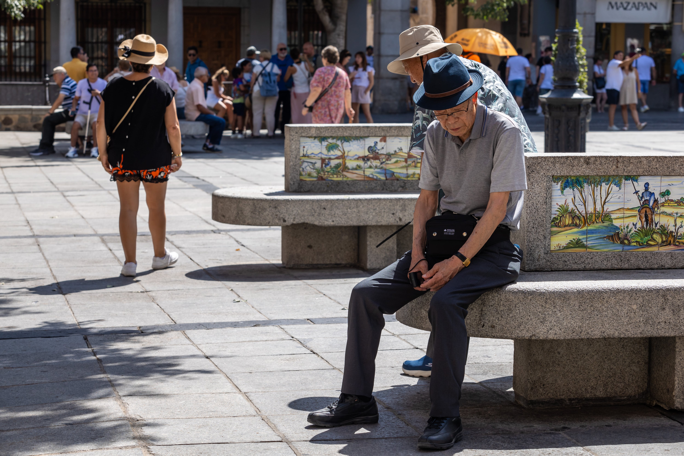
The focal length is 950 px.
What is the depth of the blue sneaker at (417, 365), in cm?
481.6
